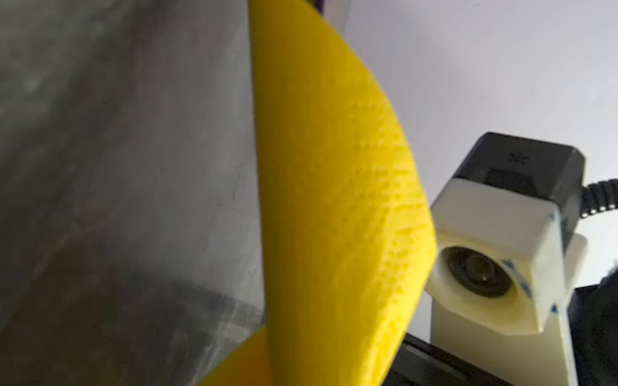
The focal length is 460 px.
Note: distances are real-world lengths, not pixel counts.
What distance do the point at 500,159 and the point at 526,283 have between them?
3.3 centimetres

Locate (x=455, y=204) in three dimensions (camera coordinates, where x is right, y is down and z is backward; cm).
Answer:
(3.8, 0.3, -12.1)

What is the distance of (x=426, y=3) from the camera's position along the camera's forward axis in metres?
0.533

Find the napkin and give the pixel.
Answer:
(336, 197)

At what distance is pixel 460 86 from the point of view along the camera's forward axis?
0.577 m

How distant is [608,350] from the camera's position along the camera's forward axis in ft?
0.639

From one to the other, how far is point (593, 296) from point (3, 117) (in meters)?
0.228

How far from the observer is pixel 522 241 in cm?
10.9

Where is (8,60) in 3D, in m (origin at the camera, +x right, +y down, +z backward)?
(-0.028, -0.011, -0.041)

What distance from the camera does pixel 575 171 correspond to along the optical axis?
0.121 metres

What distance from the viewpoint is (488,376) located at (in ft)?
0.532

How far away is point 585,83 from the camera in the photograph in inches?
21.82

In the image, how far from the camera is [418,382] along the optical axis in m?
0.159

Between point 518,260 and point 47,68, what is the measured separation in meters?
0.103

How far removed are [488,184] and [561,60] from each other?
51.5cm
